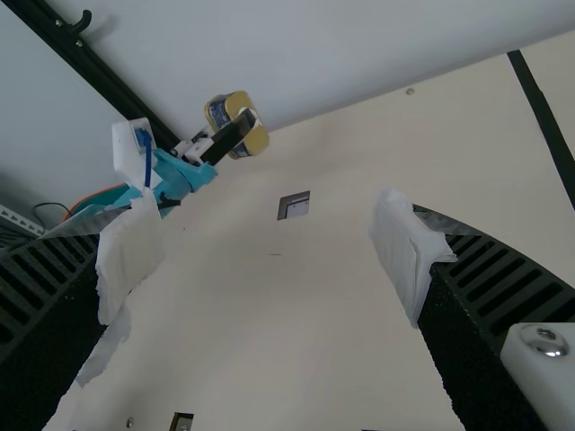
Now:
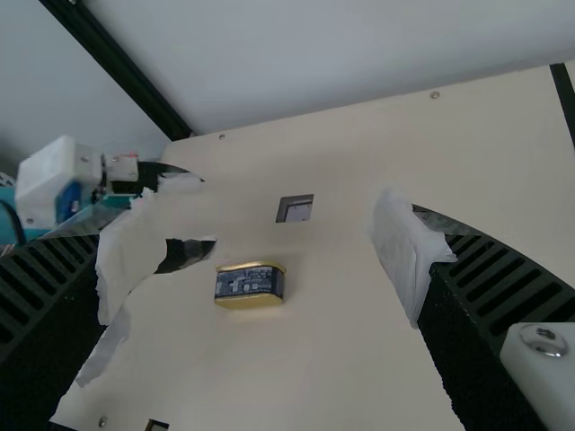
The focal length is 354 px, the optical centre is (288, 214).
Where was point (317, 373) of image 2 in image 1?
[327, 346]
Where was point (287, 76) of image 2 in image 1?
[276, 91]
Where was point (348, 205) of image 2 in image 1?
[341, 195]
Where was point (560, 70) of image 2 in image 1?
[517, 57]
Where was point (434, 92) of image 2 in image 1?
[409, 89]
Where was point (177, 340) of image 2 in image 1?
[194, 338]
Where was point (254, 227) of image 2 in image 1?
[258, 227]
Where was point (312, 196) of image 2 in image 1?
[308, 192]
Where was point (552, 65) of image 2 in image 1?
[509, 53]
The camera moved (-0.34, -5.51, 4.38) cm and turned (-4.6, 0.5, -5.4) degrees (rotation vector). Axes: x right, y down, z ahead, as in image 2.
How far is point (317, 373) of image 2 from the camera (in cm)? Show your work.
Same point in image 1: (327, 346)
Lens distortion: small
Without the rotation = (327, 346) rotated by (4.6, -0.5, 5.4) degrees = (312, 317)
Parallax in y = 317 − 373 = -56 px
Pixels from centre = 317 − 214 = 103 px
Depth = (focal length × move down − pixels from centre × move ahead) ÷ parallax = (354 × (-5.51) − 103 × 4.38) ÷ (-56) = (-1950.54 − 451.14) ÷ (-56) = -2401.68 ÷ (-56) = 42.9 cm
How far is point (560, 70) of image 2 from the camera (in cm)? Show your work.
Same point in image 1: (517, 57)
Lens distortion: small
Without the rotation = (517, 57) rotated by (4.6, -0.5, 5.4) degrees = (537, 46)
Parallax in y = 46 − 70 = -24 px
Pixels from centre = 46 − 214 = -168 px
Depth = (focal length × move down − pixels from centre × move ahead) ÷ parallax = (354 × (-5.51) − (-168) × 4.38) ÷ (-24) = (-1950.54 − (-735.84)) ÷ (-24) = -1214.7 ÷ (-24) = 50.6 cm
